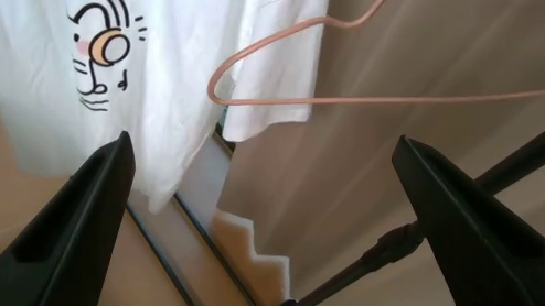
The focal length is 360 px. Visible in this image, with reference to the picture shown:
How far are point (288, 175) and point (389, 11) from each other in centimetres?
46.8

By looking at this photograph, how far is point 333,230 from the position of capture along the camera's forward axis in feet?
3.031

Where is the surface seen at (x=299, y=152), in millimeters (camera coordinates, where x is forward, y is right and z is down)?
(819, 59, -1)

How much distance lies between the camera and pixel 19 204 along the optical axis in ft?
3.395

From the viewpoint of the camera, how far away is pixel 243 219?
1.273 m

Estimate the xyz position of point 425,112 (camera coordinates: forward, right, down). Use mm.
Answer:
(600, 244, -64)

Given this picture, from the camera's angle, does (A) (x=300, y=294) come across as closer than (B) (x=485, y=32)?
No

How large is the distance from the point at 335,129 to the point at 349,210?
24.7cm

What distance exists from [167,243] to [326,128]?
2.346 feet

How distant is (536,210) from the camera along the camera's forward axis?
52.6 centimetres

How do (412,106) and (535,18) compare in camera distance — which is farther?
(412,106)

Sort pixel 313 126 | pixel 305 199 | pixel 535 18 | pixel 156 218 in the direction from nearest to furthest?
pixel 535 18, pixel 313 126, pixel 305 199, pixel 156 218

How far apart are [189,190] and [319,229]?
0.522m

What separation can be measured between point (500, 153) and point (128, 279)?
1.007 metres

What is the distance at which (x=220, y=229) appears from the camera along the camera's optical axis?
1226mm

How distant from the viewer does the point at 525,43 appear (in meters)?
0.448

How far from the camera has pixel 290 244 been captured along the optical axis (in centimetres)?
113.3

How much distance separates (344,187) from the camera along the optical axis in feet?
2.784

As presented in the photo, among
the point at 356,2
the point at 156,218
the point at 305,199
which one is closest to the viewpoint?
the point at 356,2

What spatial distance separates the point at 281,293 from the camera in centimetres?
115.8

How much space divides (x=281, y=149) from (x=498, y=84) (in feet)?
1.584

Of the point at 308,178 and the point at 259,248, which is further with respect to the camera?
the point at 259,248

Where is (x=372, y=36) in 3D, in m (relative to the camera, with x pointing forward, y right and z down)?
(0.558, 0.148, -0.175)
